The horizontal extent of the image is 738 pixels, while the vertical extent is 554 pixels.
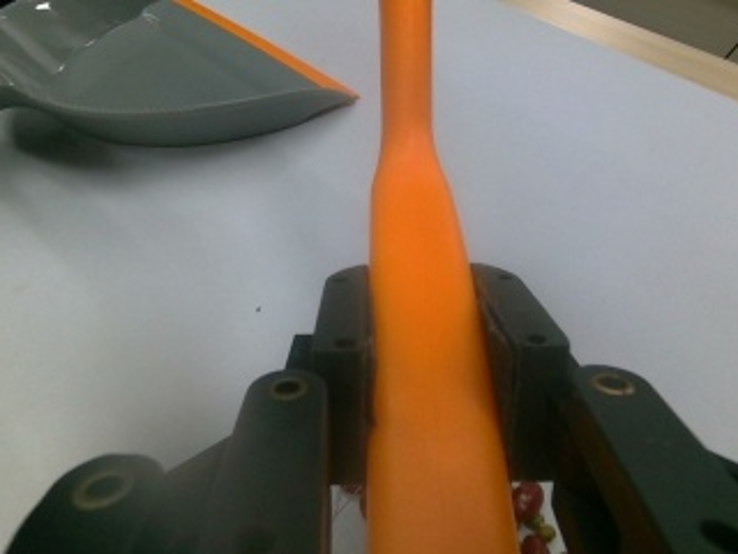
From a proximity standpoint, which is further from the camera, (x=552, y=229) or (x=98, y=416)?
(x=552, y=229)

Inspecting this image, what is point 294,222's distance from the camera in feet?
0.718

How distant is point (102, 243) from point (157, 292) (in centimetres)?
3.9

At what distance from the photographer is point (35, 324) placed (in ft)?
0.600

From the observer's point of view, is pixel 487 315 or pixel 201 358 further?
pixel 201 358

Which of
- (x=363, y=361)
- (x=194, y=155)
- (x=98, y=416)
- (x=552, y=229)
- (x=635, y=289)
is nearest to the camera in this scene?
(x=363, y=361)

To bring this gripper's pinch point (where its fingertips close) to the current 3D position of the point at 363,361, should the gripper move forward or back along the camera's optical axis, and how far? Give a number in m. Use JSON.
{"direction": "back", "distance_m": 0.035}

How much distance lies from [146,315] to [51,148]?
0.407 feet

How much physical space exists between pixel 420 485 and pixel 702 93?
0.329 m

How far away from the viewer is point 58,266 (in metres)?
0.201

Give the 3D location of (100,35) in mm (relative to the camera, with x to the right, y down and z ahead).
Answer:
(-169, -152, 313)

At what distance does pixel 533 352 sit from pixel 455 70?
27.0 centimetres

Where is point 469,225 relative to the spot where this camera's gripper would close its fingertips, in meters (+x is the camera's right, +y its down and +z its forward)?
(0.035, -0.031, 0.108)

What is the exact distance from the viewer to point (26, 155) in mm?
244

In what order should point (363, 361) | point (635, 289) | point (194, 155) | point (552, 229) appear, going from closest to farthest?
1. point (363, 361)
2. point (635, 289)
3. point (552, 229)
4. point (194, 155)

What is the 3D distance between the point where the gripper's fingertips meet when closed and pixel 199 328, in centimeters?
10.1

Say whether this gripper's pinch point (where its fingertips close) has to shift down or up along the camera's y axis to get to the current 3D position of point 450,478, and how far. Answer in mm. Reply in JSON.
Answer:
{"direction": "down", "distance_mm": 21}

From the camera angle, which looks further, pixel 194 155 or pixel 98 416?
pixel 194 155

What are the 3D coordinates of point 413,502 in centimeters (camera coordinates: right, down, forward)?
(0.6, 3.1, 6.9)

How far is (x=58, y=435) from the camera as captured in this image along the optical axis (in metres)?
0.157

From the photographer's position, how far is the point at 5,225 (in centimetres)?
21.4

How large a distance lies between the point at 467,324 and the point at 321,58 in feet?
0.880

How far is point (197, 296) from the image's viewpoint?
193 millimetres

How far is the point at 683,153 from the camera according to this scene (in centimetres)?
25.8

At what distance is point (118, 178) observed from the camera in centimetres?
23.5

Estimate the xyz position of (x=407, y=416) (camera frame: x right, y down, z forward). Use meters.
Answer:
(0.006, 0.022, 0.078)

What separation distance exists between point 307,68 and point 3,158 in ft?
0.544
